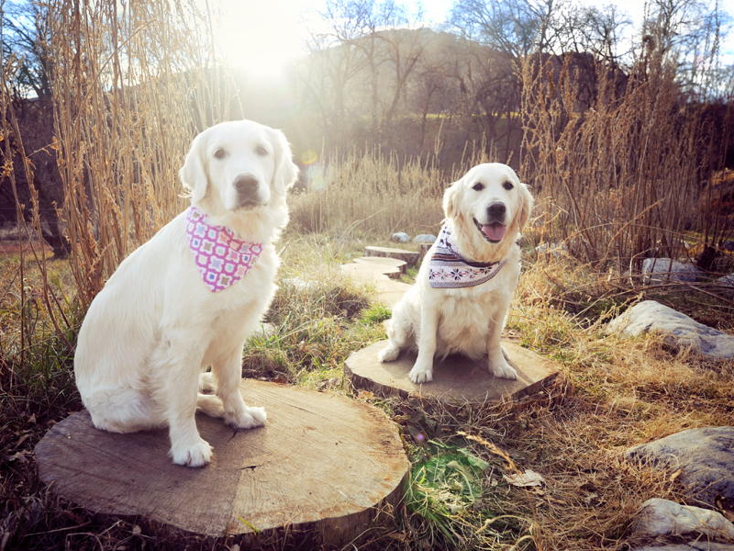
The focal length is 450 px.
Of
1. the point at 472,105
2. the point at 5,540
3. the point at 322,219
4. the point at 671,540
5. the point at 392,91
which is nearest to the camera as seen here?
the point at 5,540

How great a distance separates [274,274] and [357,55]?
72.3 ft

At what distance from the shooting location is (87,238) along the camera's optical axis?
8.35 feet

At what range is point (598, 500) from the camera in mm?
1879

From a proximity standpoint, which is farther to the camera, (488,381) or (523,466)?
(488,381)

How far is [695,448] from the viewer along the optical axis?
1.94 meters

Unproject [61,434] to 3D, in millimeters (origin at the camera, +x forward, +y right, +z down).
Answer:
(1721, -1196, 624)

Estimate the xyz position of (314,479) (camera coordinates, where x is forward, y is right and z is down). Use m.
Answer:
(1.56, -0.18, 0.71)

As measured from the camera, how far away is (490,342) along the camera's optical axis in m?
2.66

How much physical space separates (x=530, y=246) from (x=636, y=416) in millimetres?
4819

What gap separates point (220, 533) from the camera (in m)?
1.28

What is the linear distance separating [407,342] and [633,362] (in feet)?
5.07

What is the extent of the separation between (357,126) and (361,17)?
4363mm

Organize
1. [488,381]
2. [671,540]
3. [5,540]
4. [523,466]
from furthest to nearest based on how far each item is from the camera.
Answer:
[488,381], [523,466], [671,540], [5,540]

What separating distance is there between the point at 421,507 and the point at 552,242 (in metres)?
5.54

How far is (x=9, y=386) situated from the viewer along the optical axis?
2260mm

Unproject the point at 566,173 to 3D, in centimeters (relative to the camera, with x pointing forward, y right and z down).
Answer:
(440, 192, -99)

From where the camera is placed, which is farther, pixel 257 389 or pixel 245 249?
pixel 257 389

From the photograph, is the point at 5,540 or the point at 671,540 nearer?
the point at 5,540

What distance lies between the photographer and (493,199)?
2.43 meters

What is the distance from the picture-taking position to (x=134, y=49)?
2678 millimetres

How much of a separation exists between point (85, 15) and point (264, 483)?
2.48 meters

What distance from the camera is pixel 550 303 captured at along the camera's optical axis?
13.6 feet
